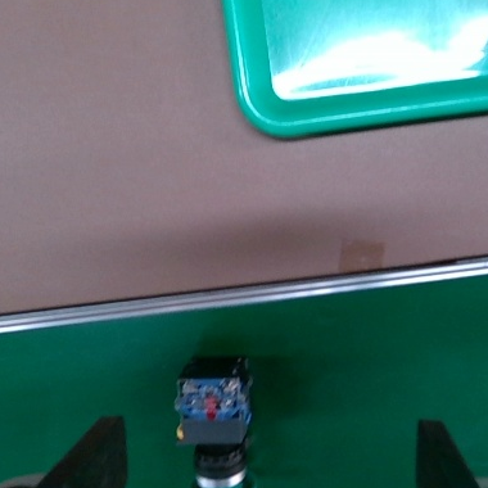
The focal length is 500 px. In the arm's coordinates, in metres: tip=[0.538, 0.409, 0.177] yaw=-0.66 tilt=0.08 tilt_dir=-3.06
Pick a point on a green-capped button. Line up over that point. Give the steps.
Green-capped button: pixel (213, 424)
Where the gripper would land: (299, 327)
Offset right in the picture ≈ -0.042 m
Offset up in the picture ≈ -0.042 m
Picture right, in the arm's axes = (cos(yaw), sin(yaw)) = (cos(-0.66), sin(-0.66)) = (0.790, -0.613)
Picture up, in the arm's axes = (-sin(yaw), cos(yaw)) = (0.613, 0.790)
Move = offset right * picture right + offset up * picture up = -0.042 * (0.790, -0.613) + (-0.042) * (0.613, 0.790) = (-0.059, -0.007) m
Target = tip + move = (0.538, 0.409) + (-0.059, -0.007) = (0.479, 0.402) m
Length of the move = sqrt((-0.059)^2 + (-0.007)^2) = 0.059 m
Lined up before the move (within 0.02 m)? 0.059 >= 0.02, so no
